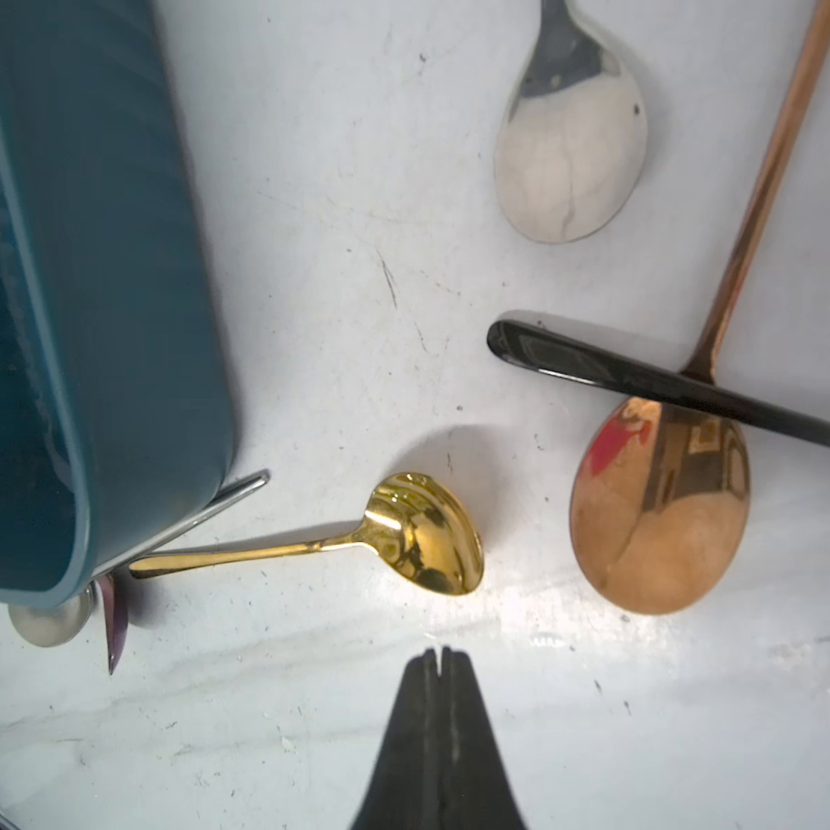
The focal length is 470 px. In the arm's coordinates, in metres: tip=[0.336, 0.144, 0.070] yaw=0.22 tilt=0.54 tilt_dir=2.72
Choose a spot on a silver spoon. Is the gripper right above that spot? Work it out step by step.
Silver spoon: pixel (569, 153)
Spot straight below the gripper: (518, 561)
Error right in the picture ≈ 0.014 m
Error up in the picture ≈ 0.104 m
Picture right, in the arm's axes = (cos(yaw), sin(yaw)) = (cos(0.22), sin(0.22)) = (0.976, 0.218)
Picture up, in the arm's axes = (-sin(yaw), cos(yaw)) = (-0.218, 0.976)
Move = error right · picture right + error up · picture up = 0.014 · (0.976, 0.218) + 0.104 · (-0.218, 0.976) = (-0.009, 0.105) m
New position = tip + move = (0.336, 0.144) + (-0.009, 0.105) = (0.327, 0.249) m
Distance to move = √((-0.009)² + 0.105²) = 0.105 m
Lined up (within 0.02 m)? 0.105 ≥ 0.02, so no
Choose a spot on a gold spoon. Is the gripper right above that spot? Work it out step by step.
Gold spoon: pixel (661, 491)
Spot straight below the gripper: (518, 561)
Error right in the picture ≈ 0.038 m
Error up in the picture ≈ 0.032 m
Picture right, in the arm's axes = (cos(yaw), sin(yaw)) = (cos(0.22), sin(0.22)) = (0.976, 0.218)
Picture up, in the arm's axes = (-sin(yaw), cos(yaw)) = (-0.218, 0.976)
Move = error right · picture right + error up · picture up = 0.038 · (0.976, 0.218) + 0.032 · (-0.218, 0.976) = (0.030, 0.040) m
New position = tip + move = (0.336, 0.144) + (0.030, 0.040) = (0.366, 0.184) m
Distance to move = √(0.030² + 0.040²) = 0.050 m
Lined up (within 0.02 m)? 0.050 ≥ 0.02, so no
